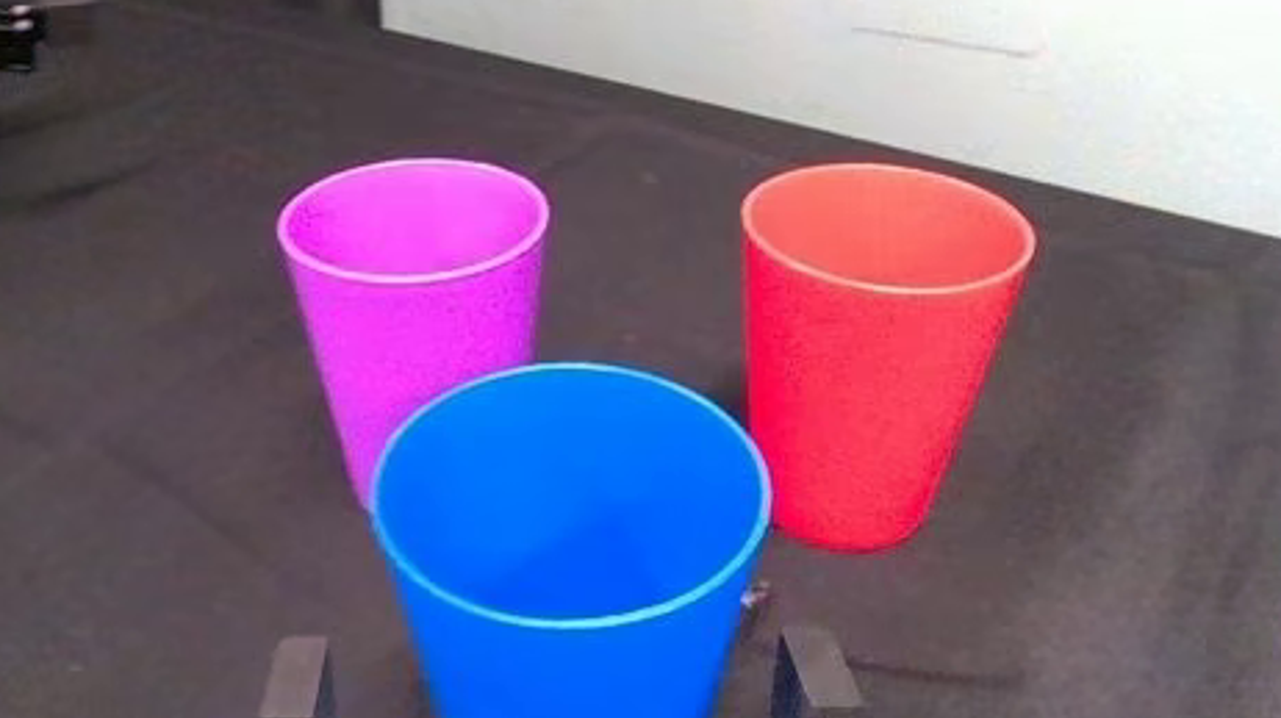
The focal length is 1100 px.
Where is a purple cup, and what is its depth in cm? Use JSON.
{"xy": [414, 298], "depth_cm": 23.6}
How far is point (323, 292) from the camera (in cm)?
24.5
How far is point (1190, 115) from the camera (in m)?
0.659
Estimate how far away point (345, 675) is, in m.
0.248
